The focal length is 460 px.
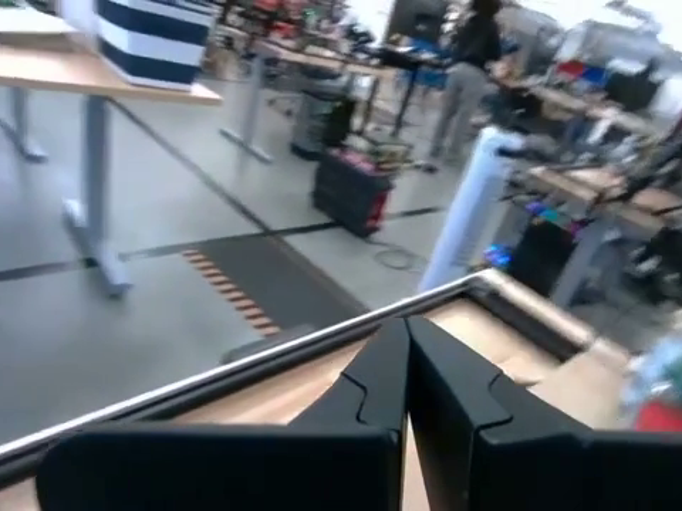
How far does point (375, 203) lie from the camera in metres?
2.752

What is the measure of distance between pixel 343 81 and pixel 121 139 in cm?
179.1

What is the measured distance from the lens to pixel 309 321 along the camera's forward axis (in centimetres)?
195.0

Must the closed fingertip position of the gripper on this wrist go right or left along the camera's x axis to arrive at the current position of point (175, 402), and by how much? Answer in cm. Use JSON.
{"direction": "left", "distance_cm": 18.2}

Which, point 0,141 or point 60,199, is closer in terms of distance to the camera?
point 60,199

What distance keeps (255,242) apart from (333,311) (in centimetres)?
63.8

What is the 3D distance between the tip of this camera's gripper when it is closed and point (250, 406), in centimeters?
43.6

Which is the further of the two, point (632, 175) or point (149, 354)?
point (632, 175)

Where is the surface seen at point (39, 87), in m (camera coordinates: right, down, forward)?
(-0.812, -0.453, 1.260)

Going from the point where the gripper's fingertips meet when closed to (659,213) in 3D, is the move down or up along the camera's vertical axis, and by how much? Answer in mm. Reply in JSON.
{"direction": "up", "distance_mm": 196}

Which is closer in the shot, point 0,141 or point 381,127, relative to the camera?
point 0,141

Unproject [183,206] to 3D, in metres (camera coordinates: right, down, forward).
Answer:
(-0.865, -0.270, 2.572)

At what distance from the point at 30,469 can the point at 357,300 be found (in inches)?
72.41

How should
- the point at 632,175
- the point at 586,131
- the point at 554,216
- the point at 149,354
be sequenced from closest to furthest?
the point at 149,354
the point at 632,175
the point at 554,216
the point at 586,131

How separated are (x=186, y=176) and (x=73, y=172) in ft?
2.030

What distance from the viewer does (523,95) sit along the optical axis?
4343mm

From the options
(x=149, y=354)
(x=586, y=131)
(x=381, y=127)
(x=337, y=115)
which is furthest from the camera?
(x=381, y=127)

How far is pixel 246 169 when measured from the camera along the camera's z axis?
10.830ft

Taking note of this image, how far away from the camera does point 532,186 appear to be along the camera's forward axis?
7.324 ft

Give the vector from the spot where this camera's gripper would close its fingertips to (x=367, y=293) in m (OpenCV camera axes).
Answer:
(0.116, 0.166, 2.159)

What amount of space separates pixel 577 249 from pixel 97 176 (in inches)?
83.62

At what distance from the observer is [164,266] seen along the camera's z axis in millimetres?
2031

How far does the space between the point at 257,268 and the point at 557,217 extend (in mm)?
1562

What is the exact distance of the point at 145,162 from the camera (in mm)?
2926

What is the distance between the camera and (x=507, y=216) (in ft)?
8.733

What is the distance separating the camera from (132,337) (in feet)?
5.329

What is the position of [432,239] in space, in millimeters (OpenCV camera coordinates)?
(625, -111, 3122)
